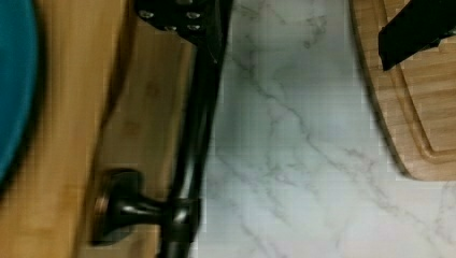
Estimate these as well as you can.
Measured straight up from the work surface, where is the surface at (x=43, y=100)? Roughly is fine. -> Its height is 13 cm.
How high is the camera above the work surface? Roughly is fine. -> The camera is at 30 cm.
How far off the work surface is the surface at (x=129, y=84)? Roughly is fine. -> It's 10 cm up.
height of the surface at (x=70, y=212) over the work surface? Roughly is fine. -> It's 13 cm up.
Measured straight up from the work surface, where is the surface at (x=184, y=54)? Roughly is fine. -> It's 2 cm up.
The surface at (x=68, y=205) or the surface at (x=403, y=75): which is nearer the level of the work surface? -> The surface at (x=403, y=75) is lower.
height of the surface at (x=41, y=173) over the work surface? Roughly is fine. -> Its height is 13 cm.
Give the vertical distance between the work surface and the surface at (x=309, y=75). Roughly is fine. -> It's 0 cm up.
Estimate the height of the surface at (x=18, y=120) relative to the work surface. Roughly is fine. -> It's 15 cm up.
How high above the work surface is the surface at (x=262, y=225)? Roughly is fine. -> Its height is 0 cm.
